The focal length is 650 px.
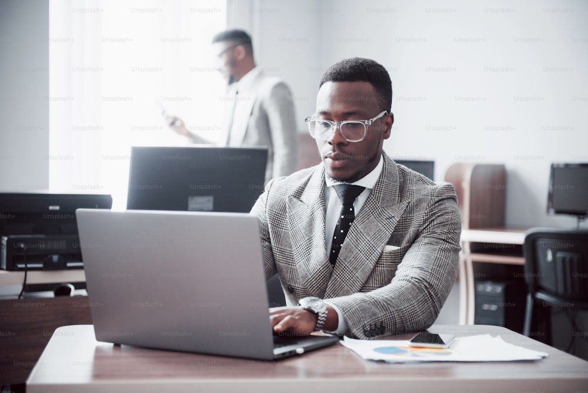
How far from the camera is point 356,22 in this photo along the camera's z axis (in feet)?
17.0

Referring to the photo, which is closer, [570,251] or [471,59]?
[570,251]

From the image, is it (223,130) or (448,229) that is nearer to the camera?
(448,229)

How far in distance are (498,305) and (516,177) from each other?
87 cm

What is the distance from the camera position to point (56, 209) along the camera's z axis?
2.39 metres

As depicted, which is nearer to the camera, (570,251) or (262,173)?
(262,173)

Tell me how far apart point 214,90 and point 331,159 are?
3.26 metres

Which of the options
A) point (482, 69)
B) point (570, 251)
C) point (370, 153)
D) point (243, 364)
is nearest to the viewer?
point (243, 364)

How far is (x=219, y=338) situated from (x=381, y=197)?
68 cm

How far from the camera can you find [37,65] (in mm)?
3883

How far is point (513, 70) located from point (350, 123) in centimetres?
294

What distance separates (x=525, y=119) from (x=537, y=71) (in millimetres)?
303

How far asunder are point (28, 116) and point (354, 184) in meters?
2.84

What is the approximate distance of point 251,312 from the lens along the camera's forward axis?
1035 mm

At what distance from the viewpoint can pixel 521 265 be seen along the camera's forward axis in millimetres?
4191

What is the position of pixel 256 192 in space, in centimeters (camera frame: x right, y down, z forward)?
(-13, -2, 226)

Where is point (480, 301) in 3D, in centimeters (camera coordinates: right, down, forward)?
(112, 63, 390)

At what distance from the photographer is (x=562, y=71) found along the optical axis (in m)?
3.98

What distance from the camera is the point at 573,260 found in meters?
2.94

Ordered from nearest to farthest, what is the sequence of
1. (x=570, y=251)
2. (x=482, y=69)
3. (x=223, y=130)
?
(x=570, y=251), (x=223, y=130), (x=482, y=69)

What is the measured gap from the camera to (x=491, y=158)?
4293mm

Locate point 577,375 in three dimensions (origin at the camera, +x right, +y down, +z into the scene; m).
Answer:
(0.45, 0.29, 1.03)

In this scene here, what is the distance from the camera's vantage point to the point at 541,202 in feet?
13.4
